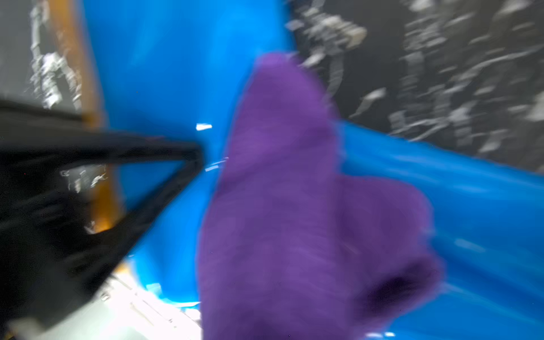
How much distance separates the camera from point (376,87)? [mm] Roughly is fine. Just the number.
111

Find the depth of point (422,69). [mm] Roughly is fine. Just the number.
104

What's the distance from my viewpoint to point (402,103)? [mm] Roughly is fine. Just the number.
109

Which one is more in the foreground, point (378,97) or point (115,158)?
point (115,158)

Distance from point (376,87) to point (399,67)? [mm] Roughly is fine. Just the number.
14

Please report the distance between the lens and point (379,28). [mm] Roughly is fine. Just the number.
106

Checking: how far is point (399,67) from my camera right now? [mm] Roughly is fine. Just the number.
107

